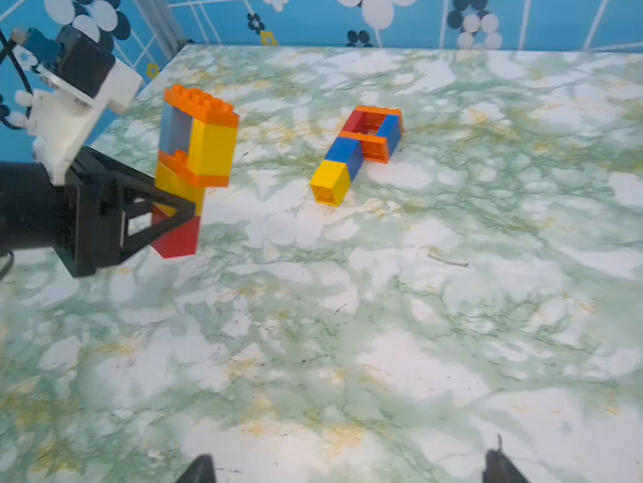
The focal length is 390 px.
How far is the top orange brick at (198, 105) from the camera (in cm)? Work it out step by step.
Actual span ≈ 6.5 cm
Edge pixels: (167, 90), (238, 124)
Span in pixels = √((238 − 167)² + (124 − 90)²) = 79 px
Depth = focal length × actual span / span in pixels = 390 × 6.5 / 79 = 32.1 cm
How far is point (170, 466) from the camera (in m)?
0.341
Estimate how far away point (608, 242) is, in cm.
37.2
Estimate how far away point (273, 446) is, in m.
0.332
